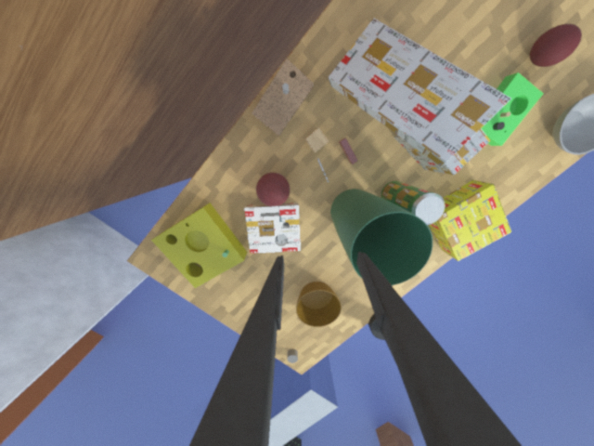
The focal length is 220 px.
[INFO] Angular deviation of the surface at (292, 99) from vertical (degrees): 90°
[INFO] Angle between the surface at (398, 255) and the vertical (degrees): 1°
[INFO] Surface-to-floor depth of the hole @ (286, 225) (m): 0.017 m
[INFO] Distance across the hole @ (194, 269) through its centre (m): 0.037 m
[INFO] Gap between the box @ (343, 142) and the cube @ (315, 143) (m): 0.024 m
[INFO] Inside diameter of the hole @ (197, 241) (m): 0.049 m
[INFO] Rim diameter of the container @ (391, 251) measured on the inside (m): 0.109 m
